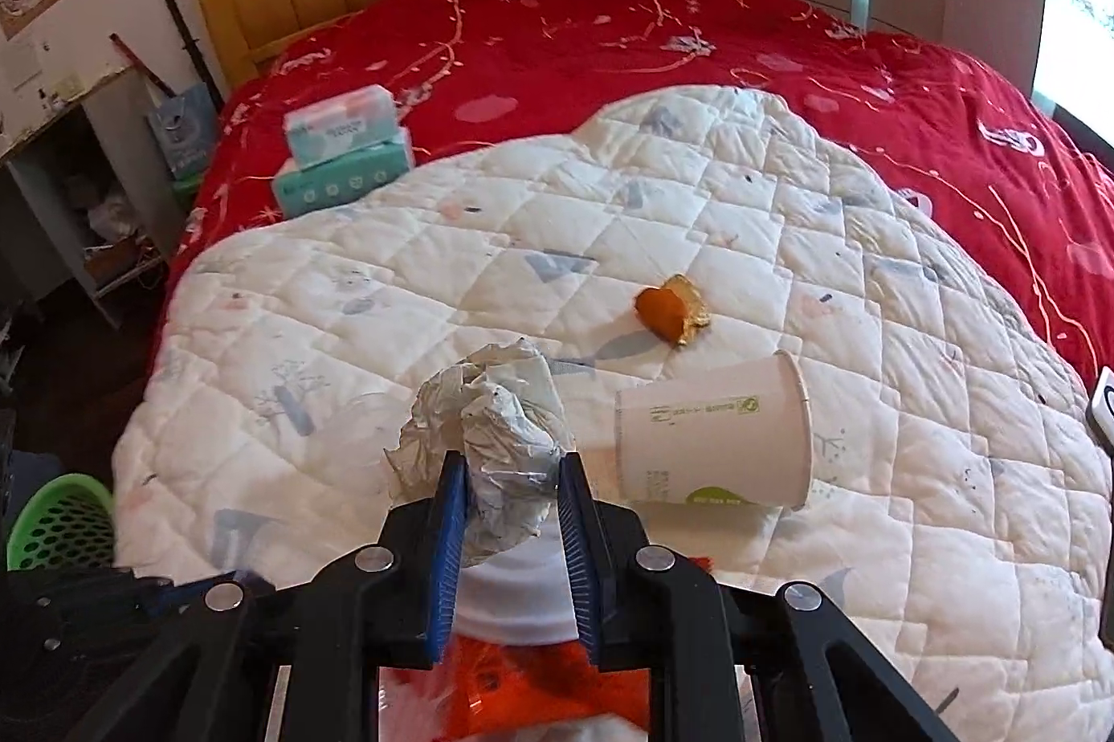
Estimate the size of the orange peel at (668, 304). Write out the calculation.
Physical size: about 4.0 cm
Edges: (651, 285), (696, 334)
Size in pixels = sqrt((696 - 651)^2 + (334 - 285)^2) = 67 px
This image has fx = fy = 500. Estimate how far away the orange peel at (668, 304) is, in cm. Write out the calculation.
Distance from the camera = focal length * physical size / size in pixels = 500 * 4.0 / 67 = 29.9 cm
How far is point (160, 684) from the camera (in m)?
0.042
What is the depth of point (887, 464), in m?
0.207
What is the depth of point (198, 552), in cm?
21.7
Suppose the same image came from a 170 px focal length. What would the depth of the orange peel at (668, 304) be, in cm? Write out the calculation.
Distance from the camera = focal length * physical size / size in pixels = 170 * 4.0 / 67 = 10.1 cm
